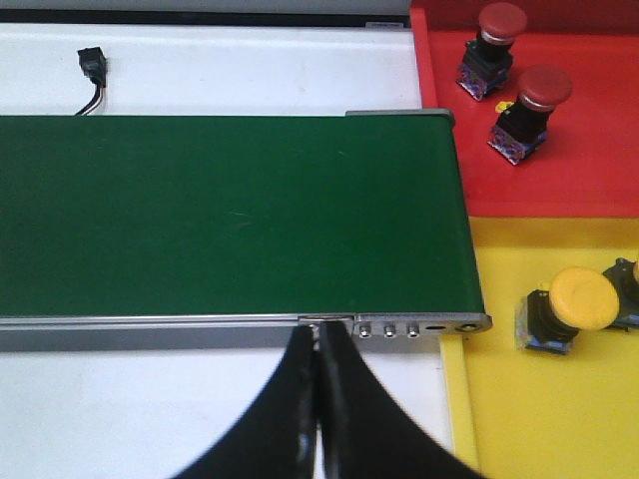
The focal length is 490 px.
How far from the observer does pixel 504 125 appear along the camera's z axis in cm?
39.8

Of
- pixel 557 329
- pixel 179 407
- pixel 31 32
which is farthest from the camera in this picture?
pixel 31 32

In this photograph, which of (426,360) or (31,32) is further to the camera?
(31,32)

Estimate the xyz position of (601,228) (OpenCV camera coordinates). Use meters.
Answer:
(0.209, 0.000, 0.364)

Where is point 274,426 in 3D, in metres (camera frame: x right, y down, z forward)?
(-0.006, 0.029, 0.073)

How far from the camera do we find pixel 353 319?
0.936ft

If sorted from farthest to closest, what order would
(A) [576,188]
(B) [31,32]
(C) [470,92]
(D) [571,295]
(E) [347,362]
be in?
(B) [31,32], (C) [470,92], (A) [576,188], (D) [571,295], (E) [347,362]

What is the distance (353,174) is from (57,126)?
0.21 meters

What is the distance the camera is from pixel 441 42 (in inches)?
19.18

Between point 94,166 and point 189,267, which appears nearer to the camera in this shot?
point 189,267

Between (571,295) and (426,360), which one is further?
(426,360)

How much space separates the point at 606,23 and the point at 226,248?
1.422 ft

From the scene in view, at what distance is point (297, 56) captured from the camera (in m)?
0.48

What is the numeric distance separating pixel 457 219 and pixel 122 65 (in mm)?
351

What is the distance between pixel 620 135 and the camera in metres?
0.43

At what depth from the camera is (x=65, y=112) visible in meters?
0.44

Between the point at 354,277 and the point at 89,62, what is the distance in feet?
1.09

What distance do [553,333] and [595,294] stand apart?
0.04 meters

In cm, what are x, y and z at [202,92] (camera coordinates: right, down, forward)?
(-10.6, -12.6, 45.8)

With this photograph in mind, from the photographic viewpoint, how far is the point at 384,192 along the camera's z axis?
325mm

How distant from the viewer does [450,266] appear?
300 millimetres

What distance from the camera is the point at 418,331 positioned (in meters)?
0.29

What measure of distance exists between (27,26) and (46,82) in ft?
0.28
